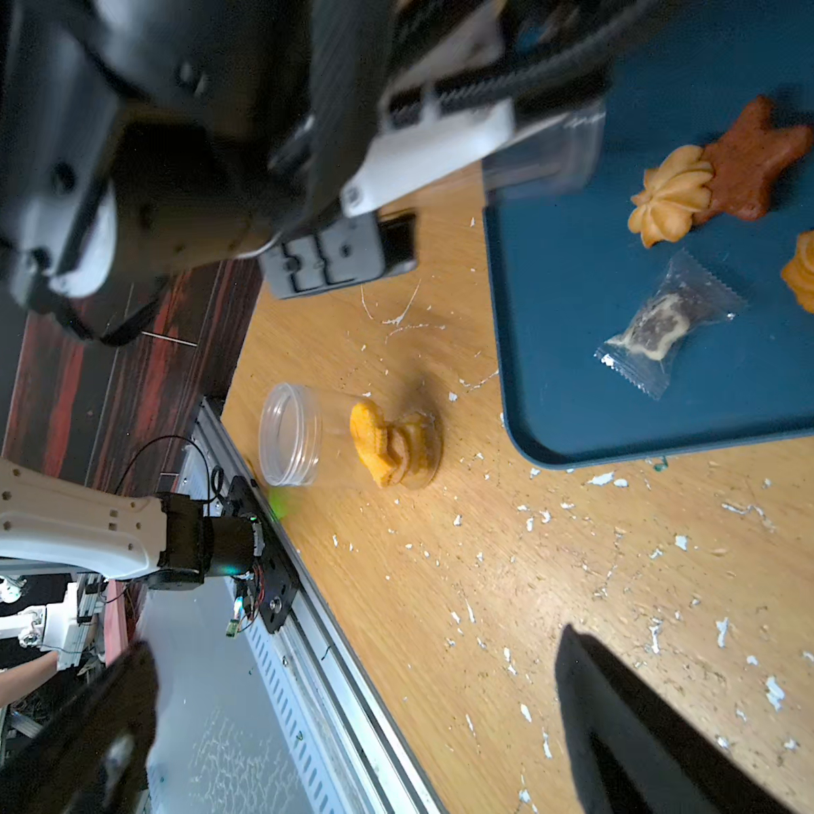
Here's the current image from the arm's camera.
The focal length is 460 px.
Q1. Is the small packet at pixel (x=670, y=327) to your left, gripper-wise? (Y/N)
A1. N

Q2. Give the up/down error between the gripper's forward axis and the small packet at pixel (x=670, y=327), measured in the wrist camera view. Give it in metres. Number only. Count up as positive.
A2. +0.020

